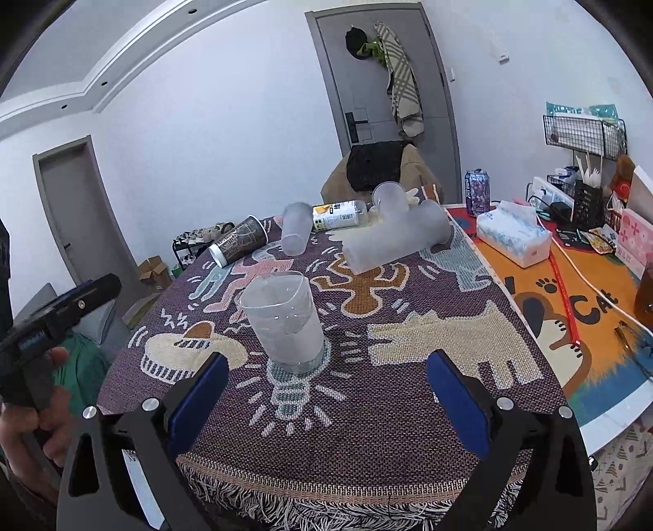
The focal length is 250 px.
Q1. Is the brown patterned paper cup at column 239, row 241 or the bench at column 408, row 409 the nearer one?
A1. The bench.

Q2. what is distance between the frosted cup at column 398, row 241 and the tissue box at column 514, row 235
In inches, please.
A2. 8.3 inches.

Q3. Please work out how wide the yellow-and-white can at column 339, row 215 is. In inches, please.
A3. 2.6 inches.

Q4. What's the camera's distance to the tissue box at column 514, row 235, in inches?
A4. 13.1 inches.

